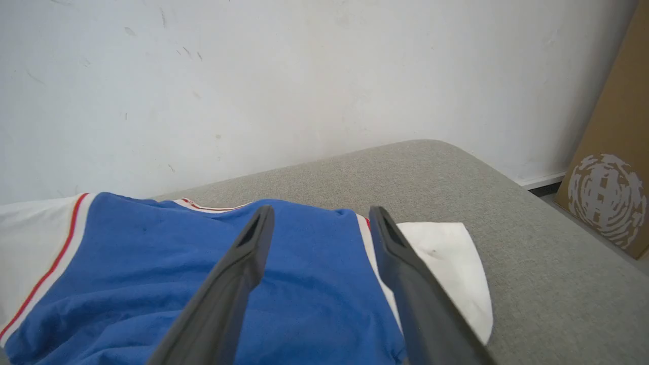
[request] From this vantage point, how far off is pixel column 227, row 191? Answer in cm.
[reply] The depth is 40.4 cm.
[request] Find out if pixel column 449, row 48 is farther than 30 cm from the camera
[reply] yes
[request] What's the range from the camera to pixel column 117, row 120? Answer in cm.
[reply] 48.4 cm.
